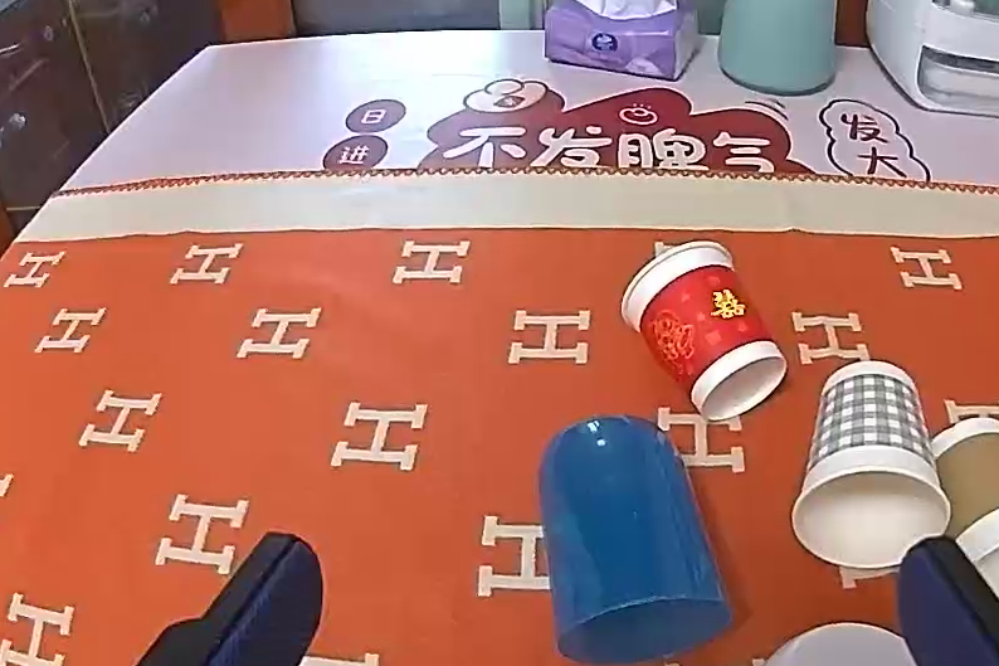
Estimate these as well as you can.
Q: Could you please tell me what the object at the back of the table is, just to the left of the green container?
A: It is a purple pack of tissues.
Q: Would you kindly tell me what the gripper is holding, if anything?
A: Nothing; its jaws are open.
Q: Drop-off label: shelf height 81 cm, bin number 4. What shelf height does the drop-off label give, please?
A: The label gives a shelf height of 81 cm.
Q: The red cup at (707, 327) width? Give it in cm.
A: I'd put it at 5.9 cm.
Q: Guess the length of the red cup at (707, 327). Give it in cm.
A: It measures roughly 10.3 cm.
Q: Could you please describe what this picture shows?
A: Several cups, including a blue one, a red one and a checked one, lie on an orange cloth with a white H-like pattern, with two dark gripper fingers at the bottom and a few household items at the back of the table.
